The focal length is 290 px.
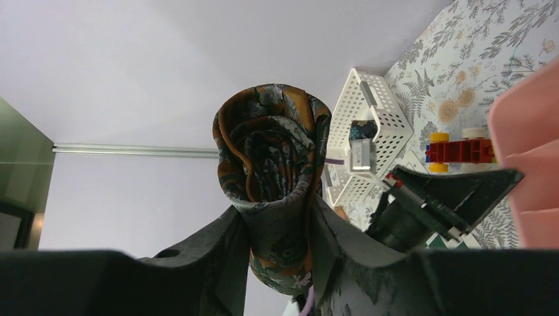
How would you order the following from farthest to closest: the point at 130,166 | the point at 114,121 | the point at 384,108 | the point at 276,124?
the point at 130,166, the point at 114,121, the point at 384,108, the point at 276,124

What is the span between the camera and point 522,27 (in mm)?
367

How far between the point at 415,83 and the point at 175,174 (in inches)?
32.74

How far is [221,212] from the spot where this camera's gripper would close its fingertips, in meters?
0.91

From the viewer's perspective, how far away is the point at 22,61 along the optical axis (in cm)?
62.0

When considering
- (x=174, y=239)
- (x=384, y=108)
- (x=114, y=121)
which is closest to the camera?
(x=384, y=108)

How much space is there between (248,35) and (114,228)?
78.1 centimetres

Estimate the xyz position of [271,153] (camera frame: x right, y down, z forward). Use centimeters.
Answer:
(-0.5, -0.4, 13.6)

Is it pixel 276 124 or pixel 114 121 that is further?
pixel 114 121

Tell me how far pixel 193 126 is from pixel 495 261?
0.93m

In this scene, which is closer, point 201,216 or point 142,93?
point 142,93

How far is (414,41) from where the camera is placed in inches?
22.91

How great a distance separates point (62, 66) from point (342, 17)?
24.30 inches

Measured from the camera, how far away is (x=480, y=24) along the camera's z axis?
42.8 centimetres

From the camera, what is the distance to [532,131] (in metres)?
0.30

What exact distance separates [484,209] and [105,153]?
1126 millimetres

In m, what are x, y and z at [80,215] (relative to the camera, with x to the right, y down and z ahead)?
(-0.670, 0.181, 0.938)

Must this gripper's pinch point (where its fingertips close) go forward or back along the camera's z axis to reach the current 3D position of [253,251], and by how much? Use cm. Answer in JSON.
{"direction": "back", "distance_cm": 1.9}

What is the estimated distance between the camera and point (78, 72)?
65.3cm

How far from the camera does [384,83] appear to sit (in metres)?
0.65

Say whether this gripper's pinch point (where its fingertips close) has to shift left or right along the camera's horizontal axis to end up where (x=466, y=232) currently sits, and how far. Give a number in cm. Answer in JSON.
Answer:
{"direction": "right", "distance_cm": 18.8}

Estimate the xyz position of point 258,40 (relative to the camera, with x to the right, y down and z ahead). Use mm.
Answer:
(-48, -241, 567)

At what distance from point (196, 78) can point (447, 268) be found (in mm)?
717

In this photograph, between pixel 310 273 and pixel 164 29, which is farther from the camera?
pixel 164 29

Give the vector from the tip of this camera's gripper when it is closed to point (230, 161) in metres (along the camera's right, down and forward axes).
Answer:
(-0.023, -0.018, -0.018)

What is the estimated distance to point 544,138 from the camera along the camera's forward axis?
302mm

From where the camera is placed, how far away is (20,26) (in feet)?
1.76
